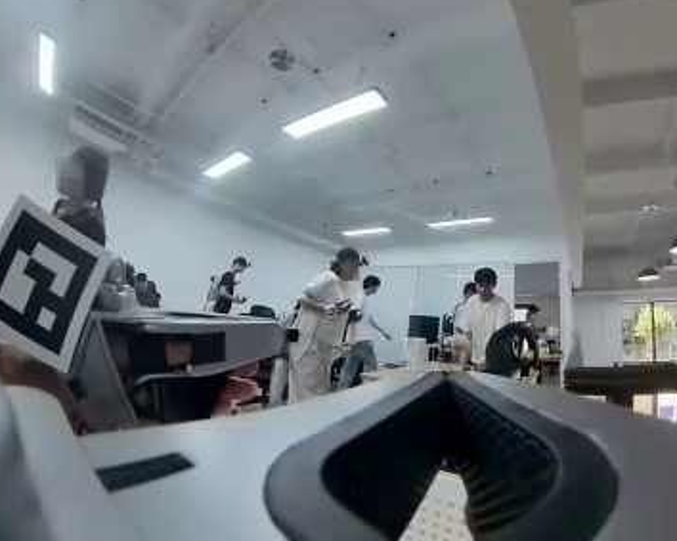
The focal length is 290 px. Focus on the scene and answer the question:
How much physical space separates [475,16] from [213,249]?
5877 mm

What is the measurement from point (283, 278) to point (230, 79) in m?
4.245

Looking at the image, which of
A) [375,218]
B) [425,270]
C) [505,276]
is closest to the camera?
[505,276]

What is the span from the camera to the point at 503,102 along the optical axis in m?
2.642

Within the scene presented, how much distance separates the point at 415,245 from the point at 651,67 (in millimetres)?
5298

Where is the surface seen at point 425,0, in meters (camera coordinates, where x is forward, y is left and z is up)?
(1.801, -0.555, 2.315)

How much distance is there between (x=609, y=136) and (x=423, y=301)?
456.7 centimetres

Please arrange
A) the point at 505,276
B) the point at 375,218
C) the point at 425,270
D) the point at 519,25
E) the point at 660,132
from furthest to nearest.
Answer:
1. the point at 375,218
2. the point at 425,270
3. the point at 505,276
4. the point at 660,132
5. the point at 519,25

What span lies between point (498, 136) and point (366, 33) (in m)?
2.244

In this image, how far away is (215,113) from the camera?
13.942 ft

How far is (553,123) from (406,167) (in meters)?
3.801

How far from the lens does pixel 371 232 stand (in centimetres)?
653.5

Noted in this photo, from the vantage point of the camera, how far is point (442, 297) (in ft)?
18.325

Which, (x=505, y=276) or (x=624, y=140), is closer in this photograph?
(x=624, y=140)

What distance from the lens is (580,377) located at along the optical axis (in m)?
0.623

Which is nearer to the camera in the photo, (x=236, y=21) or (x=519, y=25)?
(x=519, y=25)

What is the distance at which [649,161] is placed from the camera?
241.1 centimetres

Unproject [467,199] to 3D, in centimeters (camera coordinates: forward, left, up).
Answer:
(533.7, -256.8, 144.0)

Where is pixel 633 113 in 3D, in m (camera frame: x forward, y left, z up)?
(1.953, -3.467, 1.924)

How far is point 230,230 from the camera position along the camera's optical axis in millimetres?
6289

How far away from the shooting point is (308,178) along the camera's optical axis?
5.901 meters

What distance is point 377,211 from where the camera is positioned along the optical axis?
6.754 metres
